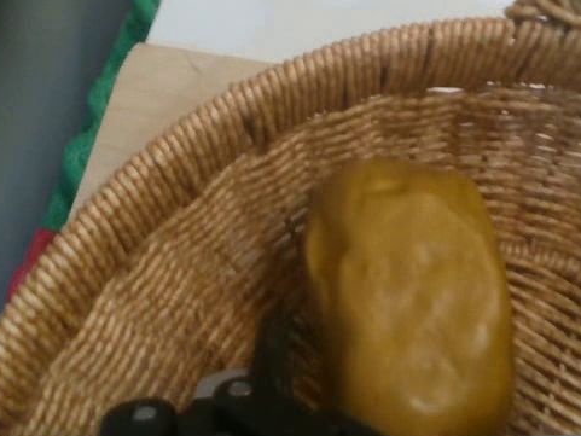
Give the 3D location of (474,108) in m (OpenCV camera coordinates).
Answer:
(0.057, -0.034, 0.224)

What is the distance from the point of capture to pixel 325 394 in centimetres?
19.9

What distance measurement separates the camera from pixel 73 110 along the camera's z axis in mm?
607

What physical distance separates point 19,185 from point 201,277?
37.4cm

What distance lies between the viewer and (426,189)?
20.3 cm

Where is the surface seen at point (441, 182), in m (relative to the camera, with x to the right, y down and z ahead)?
(0.043, -0.010, 0.207)

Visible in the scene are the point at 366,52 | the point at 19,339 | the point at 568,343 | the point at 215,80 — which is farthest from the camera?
the point at 215,80

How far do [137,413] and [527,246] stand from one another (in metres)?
0.162

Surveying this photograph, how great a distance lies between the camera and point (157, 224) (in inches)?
7.95

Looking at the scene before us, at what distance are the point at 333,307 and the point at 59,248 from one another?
0.070 m

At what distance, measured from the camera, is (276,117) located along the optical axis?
0.205 m

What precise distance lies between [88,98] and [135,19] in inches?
3.56

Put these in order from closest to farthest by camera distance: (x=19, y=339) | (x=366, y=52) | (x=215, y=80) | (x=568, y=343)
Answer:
(x=19, y=339) → (x=366, y=52) → (x=568, y=343) → (x=215, y=80)

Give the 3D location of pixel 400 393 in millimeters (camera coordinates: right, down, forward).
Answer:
(27, 43, 181)

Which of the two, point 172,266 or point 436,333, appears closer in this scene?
point 436,333

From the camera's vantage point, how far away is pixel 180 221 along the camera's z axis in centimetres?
20.8

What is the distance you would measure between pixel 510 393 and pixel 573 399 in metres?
0.050

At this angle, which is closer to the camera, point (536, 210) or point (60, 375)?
point (60, 375)

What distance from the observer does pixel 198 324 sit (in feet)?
0.758

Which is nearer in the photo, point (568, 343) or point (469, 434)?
point (469, 434)

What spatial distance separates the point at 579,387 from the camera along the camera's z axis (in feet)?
0.748

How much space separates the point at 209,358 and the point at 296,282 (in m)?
0.037

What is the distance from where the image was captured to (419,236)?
0.194 meters
